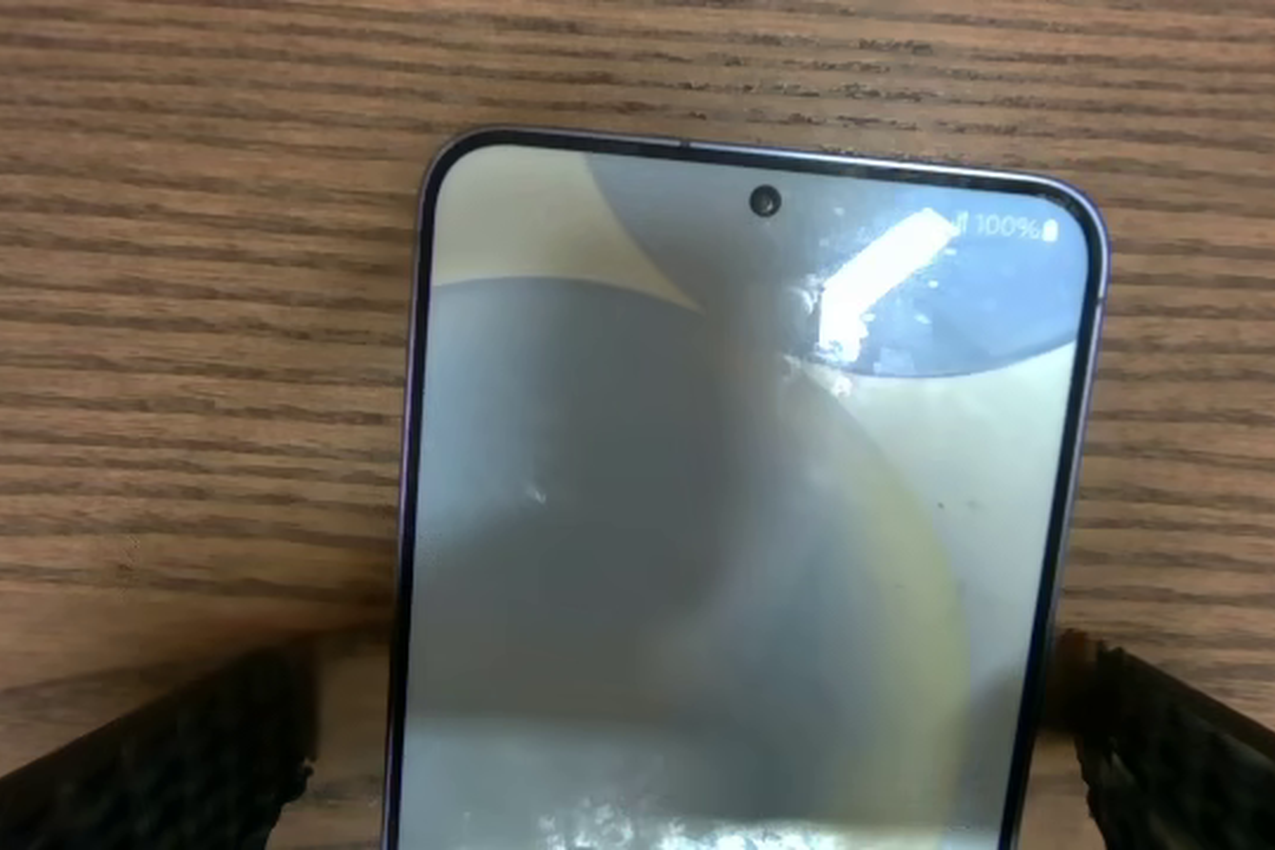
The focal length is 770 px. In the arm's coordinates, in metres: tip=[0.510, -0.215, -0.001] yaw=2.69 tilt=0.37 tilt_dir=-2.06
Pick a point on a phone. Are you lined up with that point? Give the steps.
Phone: pixel (692, 756)
Where the gripper would land: (663, 697)
Error right in the image ≈ 0.004 m
Error up in the image ≈ -0.006 m
Image right, in the arm's axes = (cos(yaw), sin(yaw)) = (cos(2.69), sin(2.69)) = (-0.900, 0.436)
Image up, in the arm's axes = (-sin(yaw), cos(yaw)) = (-0.436, -0.900)
Move = error right * image right + error up * image up = 0.004 * (-0.900, 0.436) + (-0.006) * (-0.436, -0.900) = (-0.001, 0.007) m
Goal = tip + move = (0.510, -0.215) + (-0.001, 0.007) = (0.509, -0.208) m
Distance to move = sqrt((-0.001)^2 + 0.007^2) = 0.007 m
Lined up (within 0.02 m)? 0.007 < 0.02, so yes
